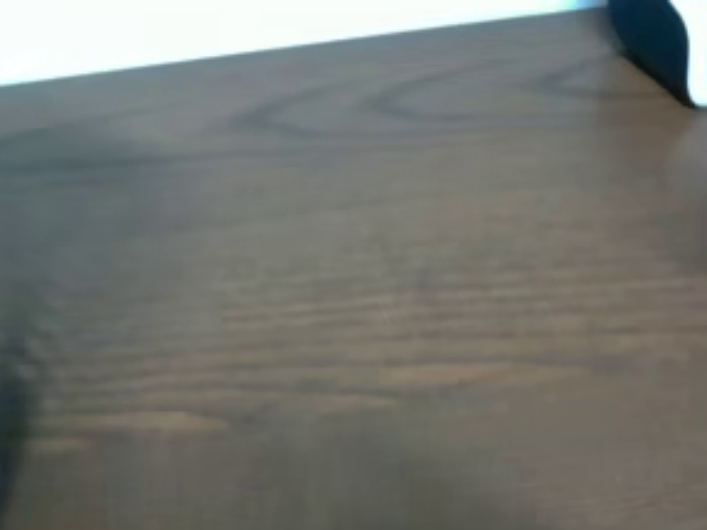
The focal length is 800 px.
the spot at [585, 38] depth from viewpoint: 22 in
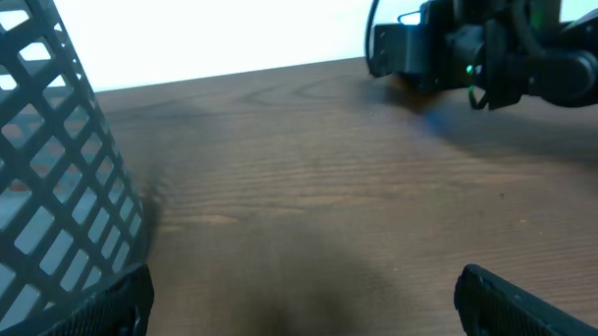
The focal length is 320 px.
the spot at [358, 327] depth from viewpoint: 10 in
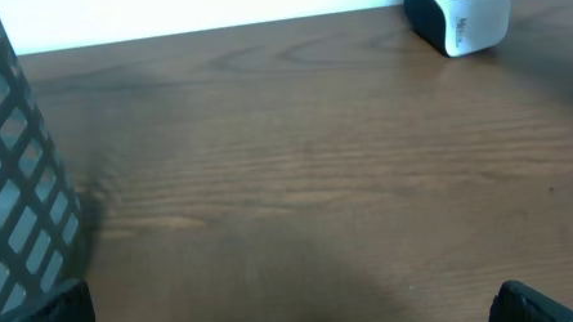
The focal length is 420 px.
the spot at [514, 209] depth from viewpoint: 13 in
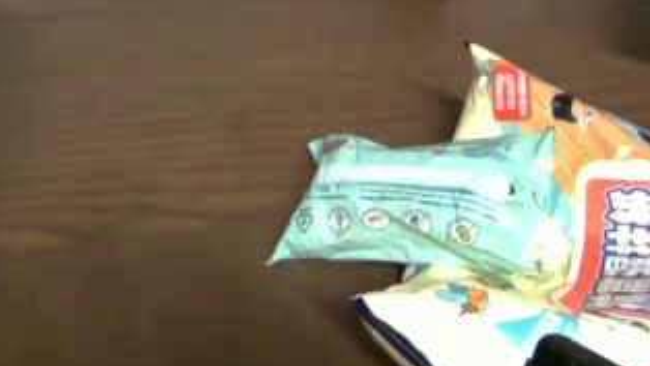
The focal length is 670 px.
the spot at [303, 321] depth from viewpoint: 12 in
